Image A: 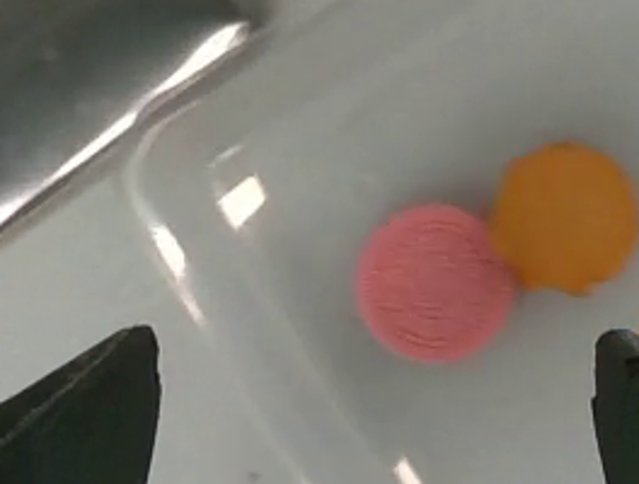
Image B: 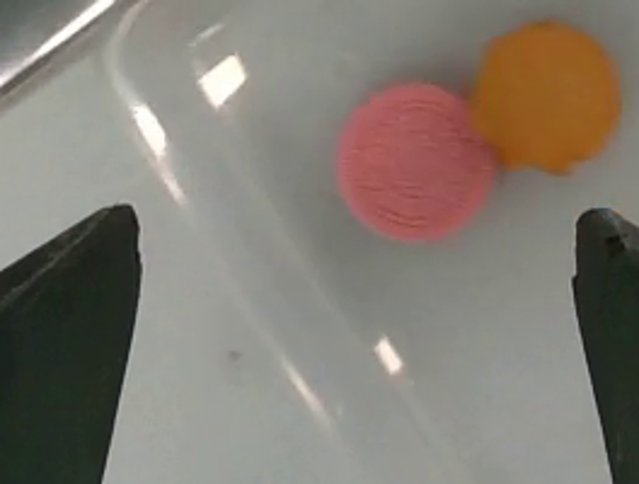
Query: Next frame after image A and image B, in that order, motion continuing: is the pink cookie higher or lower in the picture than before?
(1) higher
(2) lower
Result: (1)
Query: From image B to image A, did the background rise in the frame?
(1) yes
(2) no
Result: (2)
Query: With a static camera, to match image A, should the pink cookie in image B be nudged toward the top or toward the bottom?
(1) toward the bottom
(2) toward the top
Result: (1)
